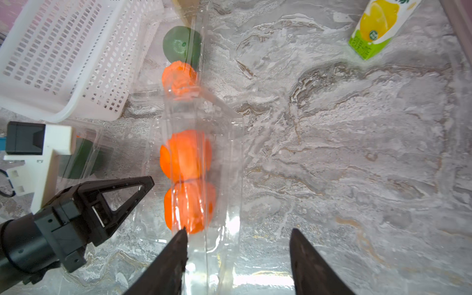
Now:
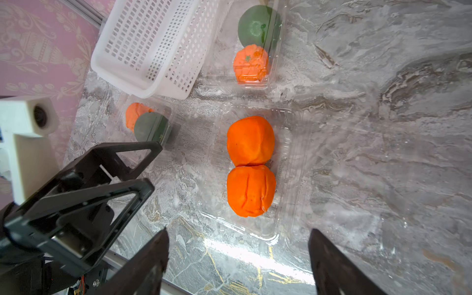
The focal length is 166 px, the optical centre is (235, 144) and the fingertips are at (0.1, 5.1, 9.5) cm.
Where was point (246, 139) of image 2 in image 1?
[184, 151]
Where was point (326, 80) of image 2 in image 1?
[249, 89]
